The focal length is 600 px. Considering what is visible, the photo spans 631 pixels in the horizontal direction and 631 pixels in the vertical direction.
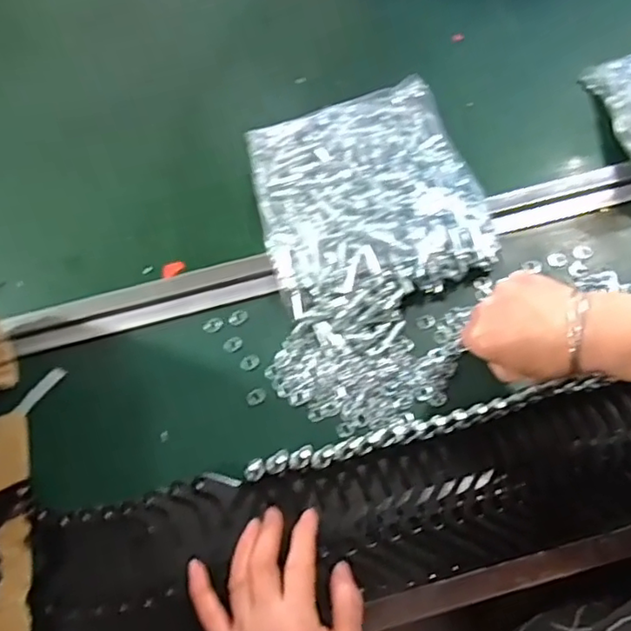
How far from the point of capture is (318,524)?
0.439m

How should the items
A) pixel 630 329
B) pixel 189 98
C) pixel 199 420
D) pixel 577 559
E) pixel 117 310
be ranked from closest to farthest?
pixel 630 329
pixel 577 559
pixel 199 420
pixel 117 310
pixel 189 98

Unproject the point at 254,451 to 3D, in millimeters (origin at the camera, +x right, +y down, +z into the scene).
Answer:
(-49, 111, 490)

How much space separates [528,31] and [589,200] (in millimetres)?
213

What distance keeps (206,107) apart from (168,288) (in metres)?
0.429

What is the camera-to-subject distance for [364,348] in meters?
0.505

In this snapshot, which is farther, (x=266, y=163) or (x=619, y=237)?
(x=266, y=163)

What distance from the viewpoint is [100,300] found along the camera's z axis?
564 millimetres

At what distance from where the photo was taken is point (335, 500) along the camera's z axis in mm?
456

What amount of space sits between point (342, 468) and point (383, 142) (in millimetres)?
306

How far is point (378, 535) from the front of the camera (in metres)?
0.434

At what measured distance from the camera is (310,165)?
1.860ft

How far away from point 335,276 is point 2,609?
1.171ft

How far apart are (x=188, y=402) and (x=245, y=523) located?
0.117 m

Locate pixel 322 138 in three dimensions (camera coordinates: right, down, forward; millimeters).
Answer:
(7, -171, 582)

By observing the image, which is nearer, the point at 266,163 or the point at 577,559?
the point at 577,559

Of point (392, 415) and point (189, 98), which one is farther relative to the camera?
point (189, 98)

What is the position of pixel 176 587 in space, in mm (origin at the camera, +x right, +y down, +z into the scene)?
(-99, 195, 436)

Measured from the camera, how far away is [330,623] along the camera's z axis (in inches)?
15.99

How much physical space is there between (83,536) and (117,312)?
7.67 inches

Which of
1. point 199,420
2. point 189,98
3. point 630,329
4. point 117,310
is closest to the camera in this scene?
point 630,329

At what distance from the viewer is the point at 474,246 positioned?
52.0 cm

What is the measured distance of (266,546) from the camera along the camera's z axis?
0.429 m
